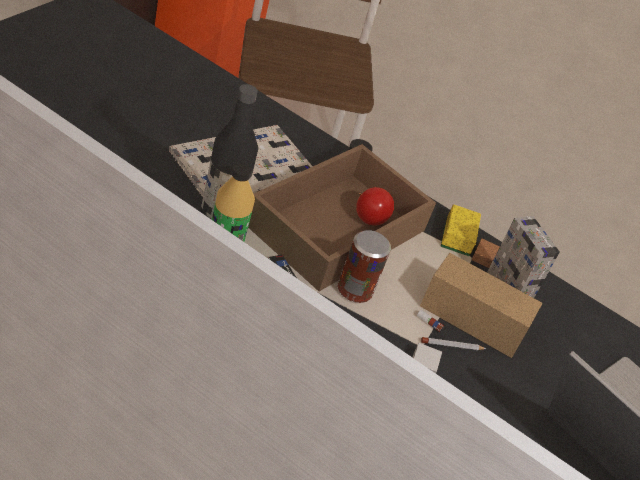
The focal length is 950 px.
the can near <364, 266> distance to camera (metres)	1.61
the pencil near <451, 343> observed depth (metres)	1.64
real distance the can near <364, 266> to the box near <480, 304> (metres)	0.21
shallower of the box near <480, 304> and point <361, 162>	box near <480, 304>
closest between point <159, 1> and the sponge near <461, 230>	sponge near <461, 230>
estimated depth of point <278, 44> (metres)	3.15
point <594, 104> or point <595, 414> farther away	point <594, 104>
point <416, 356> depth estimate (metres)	1.58
